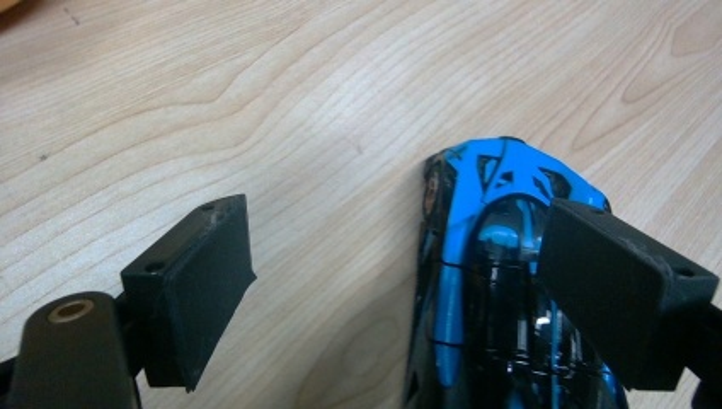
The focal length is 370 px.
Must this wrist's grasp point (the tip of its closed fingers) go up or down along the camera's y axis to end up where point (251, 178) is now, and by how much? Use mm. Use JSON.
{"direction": "up", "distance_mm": 18}

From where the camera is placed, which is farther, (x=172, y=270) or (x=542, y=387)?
(x=542, y=387)

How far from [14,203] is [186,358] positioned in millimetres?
117

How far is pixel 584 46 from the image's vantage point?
0.680 feet

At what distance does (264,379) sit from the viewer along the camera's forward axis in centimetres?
12.2

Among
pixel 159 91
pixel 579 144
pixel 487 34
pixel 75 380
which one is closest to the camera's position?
pixel 75 380

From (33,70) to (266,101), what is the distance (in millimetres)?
97

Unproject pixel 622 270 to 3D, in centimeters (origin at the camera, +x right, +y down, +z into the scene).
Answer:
(5.0, 1.2, 7.0)

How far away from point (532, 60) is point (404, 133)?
90mm

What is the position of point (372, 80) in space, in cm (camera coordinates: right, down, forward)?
(0.5, -5.9, 17.7)

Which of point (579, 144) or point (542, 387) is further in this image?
point (579, 144)

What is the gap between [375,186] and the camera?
155 millimetres

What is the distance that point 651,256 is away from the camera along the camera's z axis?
66mm

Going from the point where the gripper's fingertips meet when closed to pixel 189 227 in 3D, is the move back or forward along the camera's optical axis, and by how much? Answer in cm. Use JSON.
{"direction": "back", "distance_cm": 3.3}

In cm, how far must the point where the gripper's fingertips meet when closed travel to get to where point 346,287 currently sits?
3.6

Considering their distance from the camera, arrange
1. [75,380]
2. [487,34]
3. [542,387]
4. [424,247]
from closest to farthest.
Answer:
[75,380], [542,387], [424,247], [487,34]

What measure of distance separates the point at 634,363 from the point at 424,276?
68 millimetres

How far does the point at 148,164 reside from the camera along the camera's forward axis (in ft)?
0.477

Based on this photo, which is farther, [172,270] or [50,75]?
[50,75]

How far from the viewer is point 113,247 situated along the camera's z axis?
132 millimetres

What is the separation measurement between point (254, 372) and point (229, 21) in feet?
0.520

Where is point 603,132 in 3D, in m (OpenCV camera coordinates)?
(0.122, -0.037, 0.185)

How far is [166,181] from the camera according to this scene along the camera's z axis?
0.144m

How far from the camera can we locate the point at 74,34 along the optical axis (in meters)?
0.164

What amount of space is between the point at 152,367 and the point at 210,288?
0.057 ft

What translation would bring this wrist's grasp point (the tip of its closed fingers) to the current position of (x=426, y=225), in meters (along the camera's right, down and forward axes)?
(0.015, 0.000, 0.027)

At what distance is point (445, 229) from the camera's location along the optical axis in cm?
12.7
